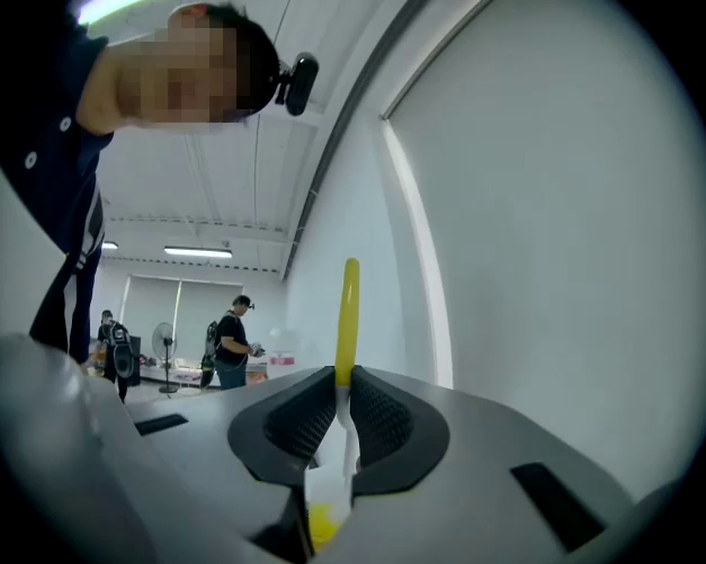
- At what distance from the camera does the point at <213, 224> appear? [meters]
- 2.01 m.
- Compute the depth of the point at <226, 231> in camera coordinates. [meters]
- 2.08 m.
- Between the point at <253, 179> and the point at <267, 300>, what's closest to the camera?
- The point at <253, 179>.
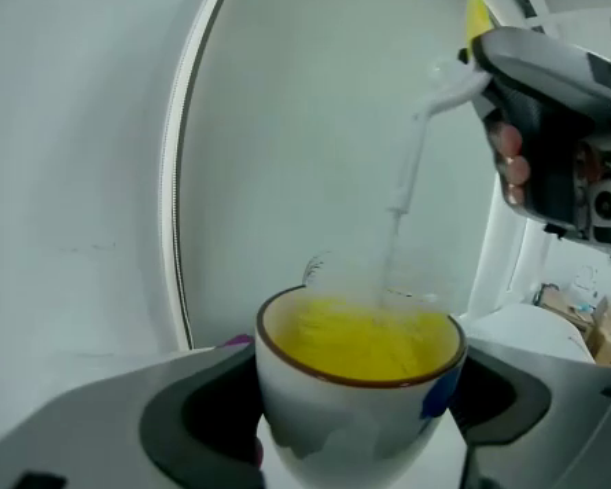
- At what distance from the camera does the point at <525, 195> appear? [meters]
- 0.08 m.
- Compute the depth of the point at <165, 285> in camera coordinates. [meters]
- 0.41 m.
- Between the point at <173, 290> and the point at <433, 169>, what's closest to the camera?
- The point at <173, 290>.
